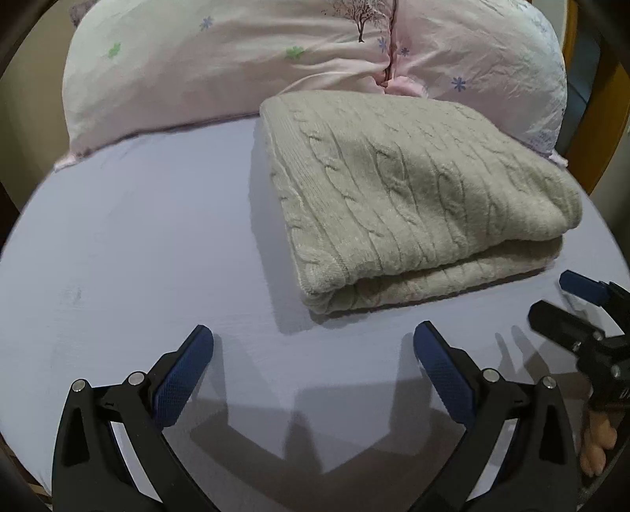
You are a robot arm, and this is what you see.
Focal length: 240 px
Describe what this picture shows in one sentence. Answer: A robot gripper with blue-padded fingers faces a folded cream cable-knit item on a pale lavender surface, with floral pillows behind it and part of another gripper at the right edge.
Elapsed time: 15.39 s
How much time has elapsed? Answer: The elapsed time is 15.39 s.
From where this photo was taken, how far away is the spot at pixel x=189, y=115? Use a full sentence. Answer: In this image, the depth of the spot at pixel x=189, y=115 is roughly 229mm.
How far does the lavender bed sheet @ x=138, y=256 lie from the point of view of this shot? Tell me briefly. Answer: The lavender bed sheet @ x=138, y=256 is at a depth of 135mm.
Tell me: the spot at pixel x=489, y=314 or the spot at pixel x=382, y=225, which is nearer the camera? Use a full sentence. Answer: From the camera's viewpoint, the closer of the spot at pixel x=489, y=314 and the spot at pixel x=382, y=225 is the spot at pixel x=382, y=225.
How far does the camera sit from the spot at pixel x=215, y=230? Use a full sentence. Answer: The range from the camera to the spot at pixel x=215, y=230 is 149mm.
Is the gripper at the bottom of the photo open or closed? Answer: The gripper is open.
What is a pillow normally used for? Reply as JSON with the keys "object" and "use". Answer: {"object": "pillow", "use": "supporting the head while resting or sleeping"}
